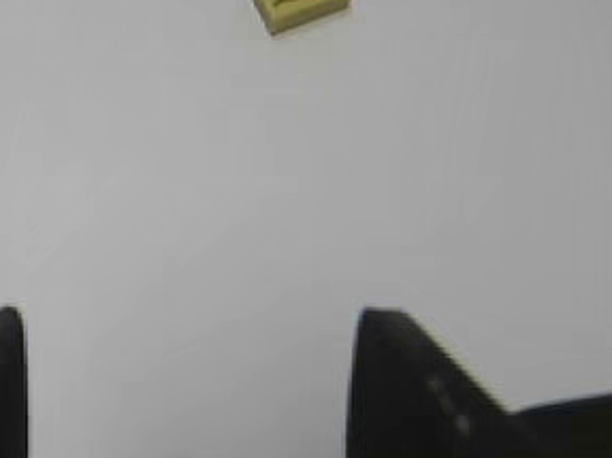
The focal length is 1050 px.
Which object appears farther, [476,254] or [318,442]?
[476,254]

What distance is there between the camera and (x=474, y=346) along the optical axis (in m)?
0.34

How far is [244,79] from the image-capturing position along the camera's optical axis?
0.36 meters

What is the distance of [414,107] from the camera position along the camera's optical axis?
0.37 metres

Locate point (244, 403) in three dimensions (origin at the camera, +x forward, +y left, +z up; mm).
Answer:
(328, 19, -53)

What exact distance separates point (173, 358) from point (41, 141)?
0.282 feet

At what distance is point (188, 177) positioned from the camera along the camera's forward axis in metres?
0.35

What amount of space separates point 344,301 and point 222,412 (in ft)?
0.17

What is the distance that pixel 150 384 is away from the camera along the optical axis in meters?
0.33

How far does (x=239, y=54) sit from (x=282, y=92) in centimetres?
2.1

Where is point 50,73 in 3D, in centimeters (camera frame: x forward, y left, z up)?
(35.5, 8.9, 5.4)

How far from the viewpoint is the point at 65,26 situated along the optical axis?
1.189 feet

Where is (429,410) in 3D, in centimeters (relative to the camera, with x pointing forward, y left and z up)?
(9.8, -1.1, -1.6)

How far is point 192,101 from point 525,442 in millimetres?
277

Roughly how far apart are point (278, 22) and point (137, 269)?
0.330 feet

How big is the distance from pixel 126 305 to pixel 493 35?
163mm

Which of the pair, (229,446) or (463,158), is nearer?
(229,446)

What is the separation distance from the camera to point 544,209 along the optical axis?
36.2cm

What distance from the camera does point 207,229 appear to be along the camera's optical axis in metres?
0.34

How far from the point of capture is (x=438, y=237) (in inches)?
13.92

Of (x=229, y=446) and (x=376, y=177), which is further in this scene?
(x=376, y=177)
